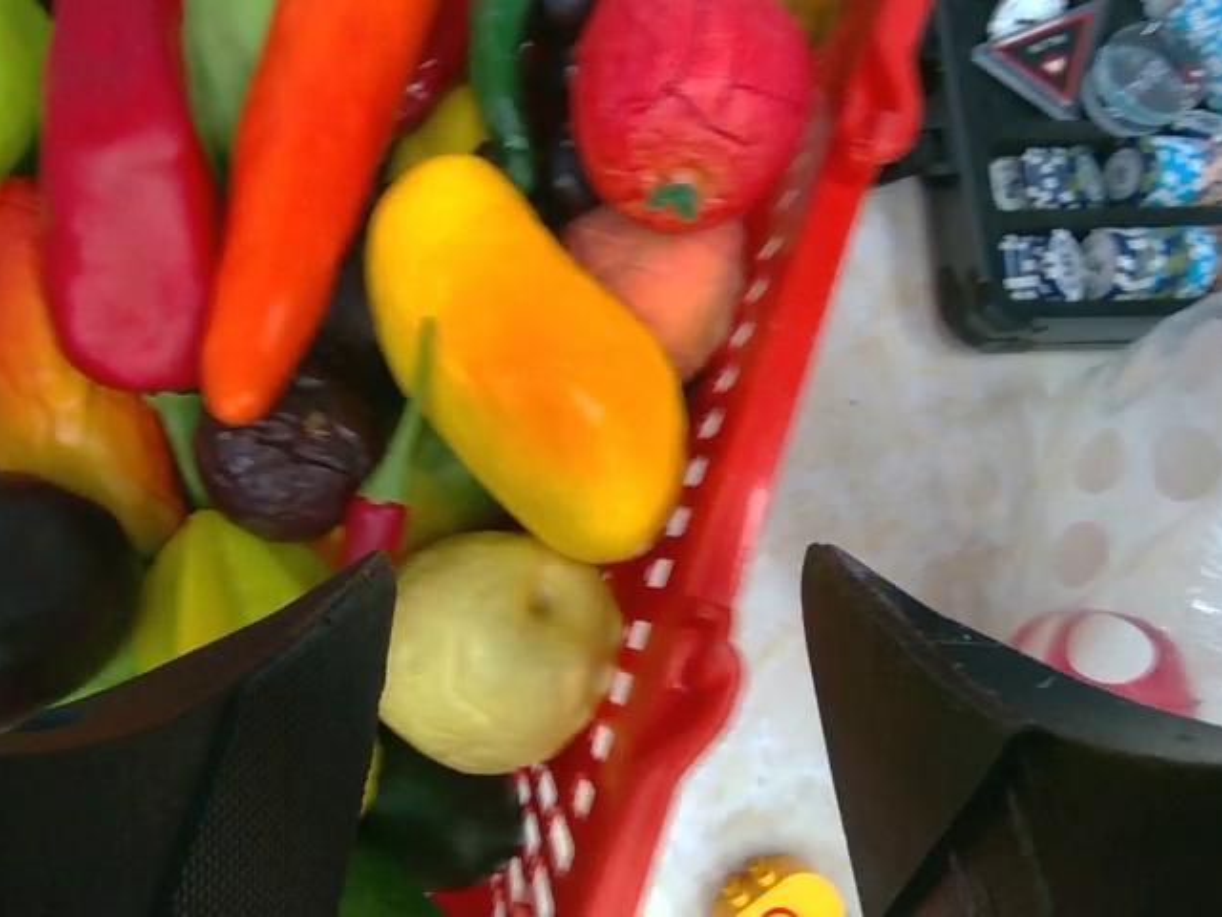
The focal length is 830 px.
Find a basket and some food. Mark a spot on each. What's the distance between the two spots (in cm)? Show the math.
Basket: pixel (598, 793), depth ≈ 20.2 cm
Food: pixel (508, 621), depth ≈ 21.9 cm
Offset in the image plane ≈ 4.6 cm
Depth offset = 21.9 − 20.2 = 1.7 cm
Total distance = √(offset in the image plane² + depth offset²) = √(4.6² + 1.7²) = 4.9 cm
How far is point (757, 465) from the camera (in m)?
0.212
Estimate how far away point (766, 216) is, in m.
0.257
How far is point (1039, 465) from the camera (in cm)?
47.0
